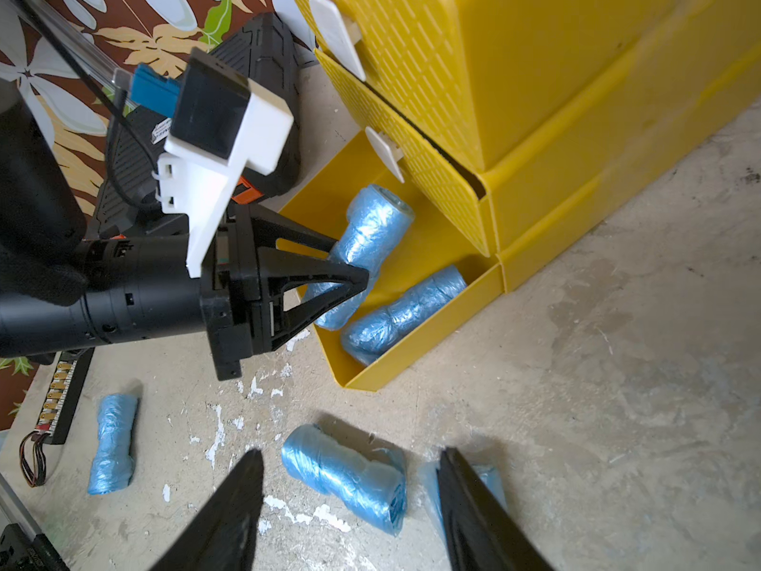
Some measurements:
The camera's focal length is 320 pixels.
Q: Sideways and up-down adjustment to point the claw at the blue roll @ (380, 217)? Reply in plain English.
A: 19 mm to the right and 33 mm up, then it's aligned.
Q: In the direction the gripper is pointing, how far off is the blue roll @ (380, 217)? Reply in plain English.
A: 136 mm in the pointing direction.
Q: Still short of the open drawer @ (418, 353) after the jaws advance 80 mm straight ahead?
A: Yes
